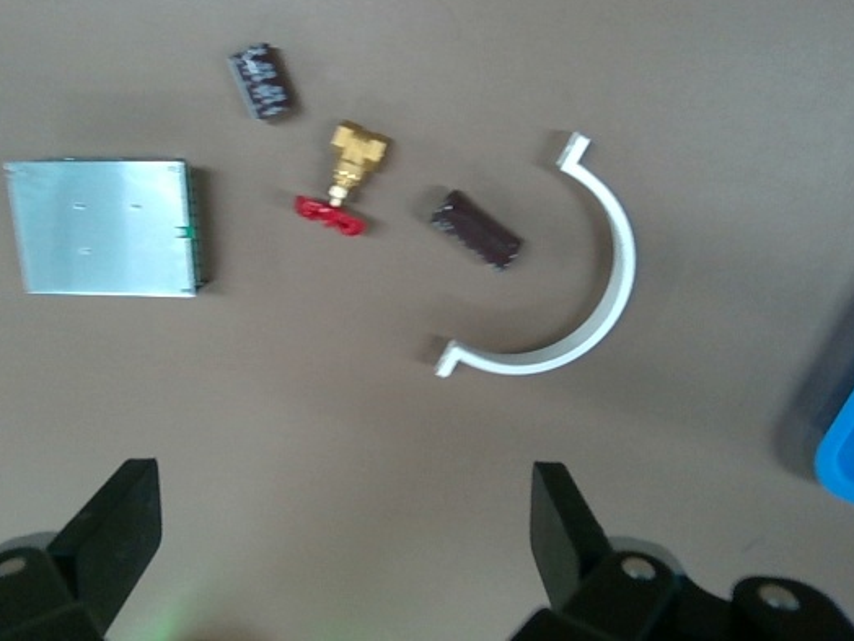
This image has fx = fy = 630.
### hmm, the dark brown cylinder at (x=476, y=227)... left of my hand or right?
right

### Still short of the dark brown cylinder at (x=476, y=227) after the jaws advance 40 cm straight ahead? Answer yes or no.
No.

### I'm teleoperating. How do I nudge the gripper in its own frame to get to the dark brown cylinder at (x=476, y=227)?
Right: 7.4 cm, up: 5.8 cm, forward: 28.6 cm.

